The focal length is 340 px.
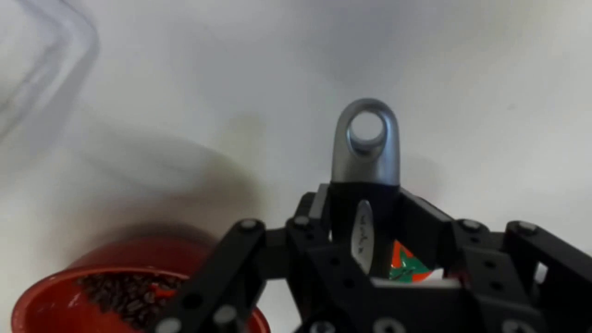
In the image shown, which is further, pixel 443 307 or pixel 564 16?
pixel 564 16

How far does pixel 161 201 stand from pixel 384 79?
16.2cm

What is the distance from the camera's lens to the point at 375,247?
0.15 meters

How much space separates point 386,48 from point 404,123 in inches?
1.88

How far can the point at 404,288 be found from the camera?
0.315 ft

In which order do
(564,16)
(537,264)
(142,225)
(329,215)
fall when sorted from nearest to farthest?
(537,264) → (329,215) → (564,16) → (142,225)

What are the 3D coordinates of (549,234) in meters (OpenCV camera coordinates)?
(0.088, 0.023, 0.118)

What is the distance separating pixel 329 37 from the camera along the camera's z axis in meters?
0.17

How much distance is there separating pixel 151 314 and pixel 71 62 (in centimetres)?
21.1

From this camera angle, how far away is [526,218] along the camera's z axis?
0.26m

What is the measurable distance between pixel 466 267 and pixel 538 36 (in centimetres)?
15.3

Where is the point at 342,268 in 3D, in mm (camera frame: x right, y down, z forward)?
(13, 28, 95)

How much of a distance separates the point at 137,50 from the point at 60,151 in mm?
84

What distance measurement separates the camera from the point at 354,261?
9.8cm

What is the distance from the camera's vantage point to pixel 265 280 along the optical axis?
0.394 feet

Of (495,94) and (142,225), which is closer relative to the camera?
(495,94)

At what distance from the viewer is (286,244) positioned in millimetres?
118

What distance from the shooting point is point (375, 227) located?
14.5cm

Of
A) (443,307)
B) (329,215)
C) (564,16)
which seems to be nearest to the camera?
(443,307)

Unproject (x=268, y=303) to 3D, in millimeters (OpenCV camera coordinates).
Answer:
(-23, 115, 288)

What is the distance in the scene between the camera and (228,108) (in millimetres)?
194

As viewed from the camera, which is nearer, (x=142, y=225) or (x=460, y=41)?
(x=460, y=41)

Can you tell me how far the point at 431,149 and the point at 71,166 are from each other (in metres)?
0.23
